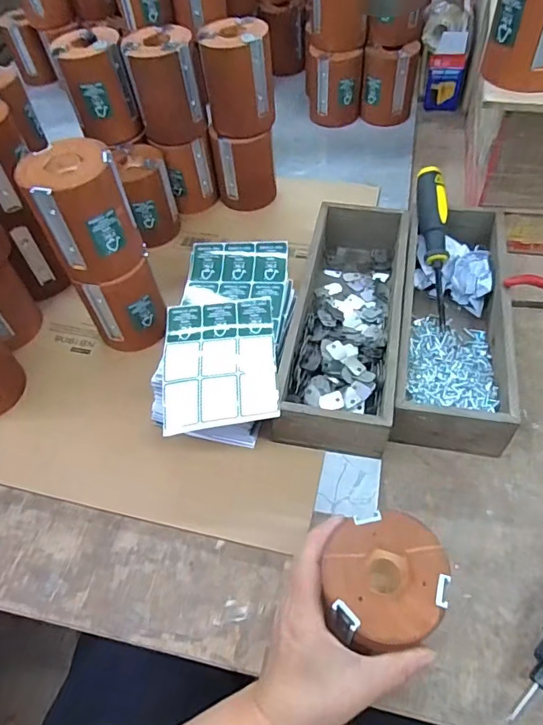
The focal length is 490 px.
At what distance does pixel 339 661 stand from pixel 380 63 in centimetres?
76.0

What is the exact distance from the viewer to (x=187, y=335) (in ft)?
1.53

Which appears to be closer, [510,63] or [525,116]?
[510,63]

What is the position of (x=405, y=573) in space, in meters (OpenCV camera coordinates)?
(0.085, 0.133, 0.309)

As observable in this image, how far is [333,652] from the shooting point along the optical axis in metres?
0.30

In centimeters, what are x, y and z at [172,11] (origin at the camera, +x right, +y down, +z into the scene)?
(-15.3, -54.2, 75.7)

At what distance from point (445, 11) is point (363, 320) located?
52.1cm

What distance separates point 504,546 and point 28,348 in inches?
19.90

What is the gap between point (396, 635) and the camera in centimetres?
28.2

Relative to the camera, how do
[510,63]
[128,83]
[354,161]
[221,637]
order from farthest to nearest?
[354,161] → [128,83] → [510,63] → [221,637]

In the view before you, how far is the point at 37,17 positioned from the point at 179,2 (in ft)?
0.92

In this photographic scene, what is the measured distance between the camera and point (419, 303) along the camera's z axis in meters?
0.55

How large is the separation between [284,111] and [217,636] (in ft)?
2.58

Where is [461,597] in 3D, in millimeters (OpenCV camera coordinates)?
(147, 181, 378)

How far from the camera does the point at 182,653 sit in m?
0.37

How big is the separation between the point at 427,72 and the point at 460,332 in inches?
19.28

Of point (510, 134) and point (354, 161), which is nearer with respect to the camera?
point (510, 134)

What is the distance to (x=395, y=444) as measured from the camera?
0.46 m

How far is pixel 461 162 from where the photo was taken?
2.364 ft

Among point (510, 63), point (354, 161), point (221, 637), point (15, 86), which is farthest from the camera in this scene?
point (354, 161)

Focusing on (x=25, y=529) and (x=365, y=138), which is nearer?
(x=25, y=529)

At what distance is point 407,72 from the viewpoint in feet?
2.35

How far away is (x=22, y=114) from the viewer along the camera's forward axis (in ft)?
1.69
